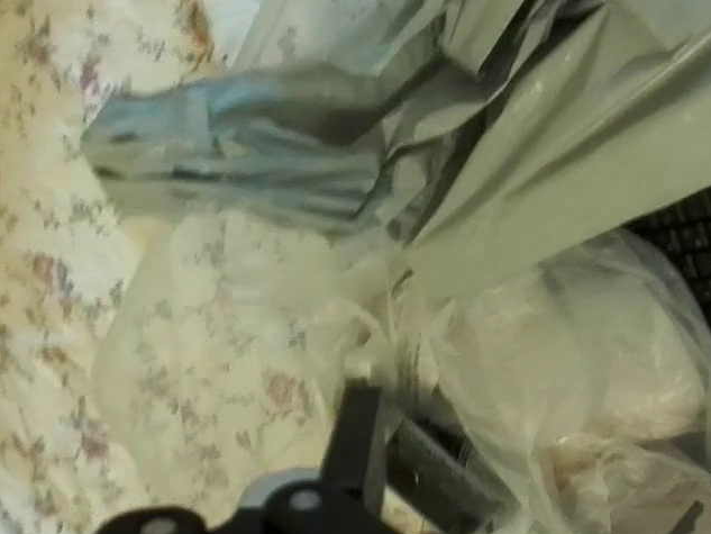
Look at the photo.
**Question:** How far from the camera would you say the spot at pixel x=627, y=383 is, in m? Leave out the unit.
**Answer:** 0.490

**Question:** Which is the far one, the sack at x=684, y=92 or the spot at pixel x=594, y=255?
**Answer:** spot at pixel x=594, y=255

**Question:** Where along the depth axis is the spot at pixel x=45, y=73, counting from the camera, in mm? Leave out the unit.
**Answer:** 865

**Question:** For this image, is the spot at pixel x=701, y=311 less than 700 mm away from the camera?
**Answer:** Yes

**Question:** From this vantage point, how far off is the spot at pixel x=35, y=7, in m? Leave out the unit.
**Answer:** 0.844

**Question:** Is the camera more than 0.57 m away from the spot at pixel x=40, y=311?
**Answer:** Yes

